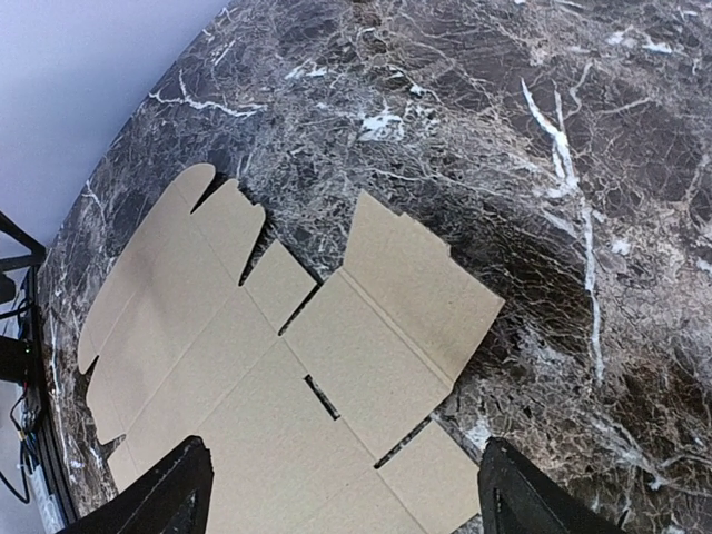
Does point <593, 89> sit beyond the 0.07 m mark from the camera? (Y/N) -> Y
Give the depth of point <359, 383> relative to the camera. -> 18.6 cm
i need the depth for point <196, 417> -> 23.0 cm
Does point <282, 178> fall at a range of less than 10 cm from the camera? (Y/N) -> N
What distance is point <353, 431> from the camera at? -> 17.9 cm
